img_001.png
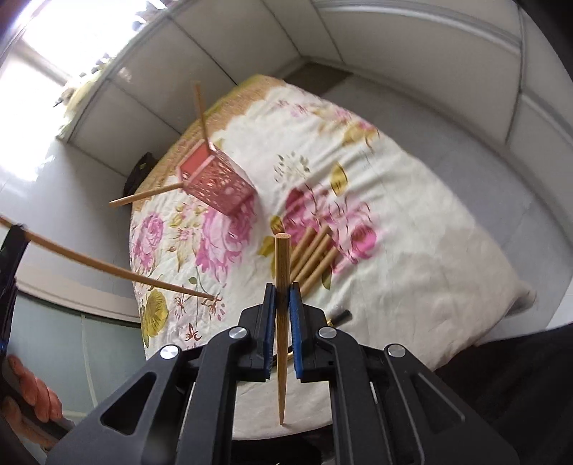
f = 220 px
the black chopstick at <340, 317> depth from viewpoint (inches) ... 8
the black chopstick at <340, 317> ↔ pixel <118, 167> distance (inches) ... 52
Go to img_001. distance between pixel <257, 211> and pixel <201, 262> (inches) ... 5
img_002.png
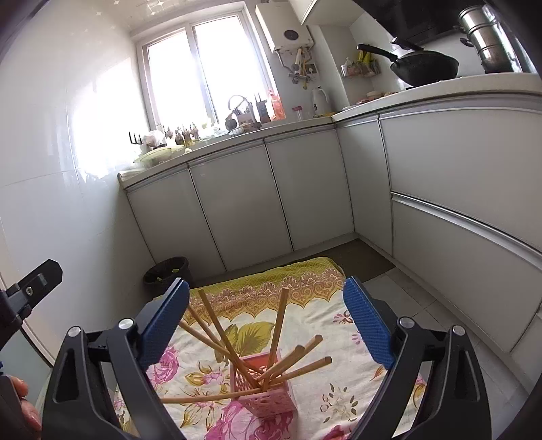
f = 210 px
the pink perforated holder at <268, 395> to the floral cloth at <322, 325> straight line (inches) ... 9
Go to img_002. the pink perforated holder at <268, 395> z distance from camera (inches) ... 8
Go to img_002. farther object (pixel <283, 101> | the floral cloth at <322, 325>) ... pixel <283, 101>
